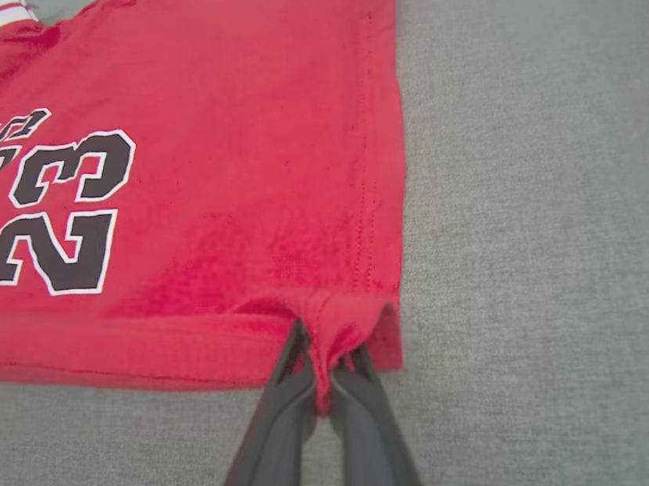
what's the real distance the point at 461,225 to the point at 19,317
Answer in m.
approximately 0.197 metres
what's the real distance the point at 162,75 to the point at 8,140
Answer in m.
approximately 0.112 metres
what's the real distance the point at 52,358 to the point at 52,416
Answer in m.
approximately 0.032 metres
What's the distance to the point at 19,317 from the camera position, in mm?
approximately 169 millimetres
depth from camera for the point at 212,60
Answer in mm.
approximately 217 millimetres
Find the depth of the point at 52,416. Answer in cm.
approximately 16.1 centimetres
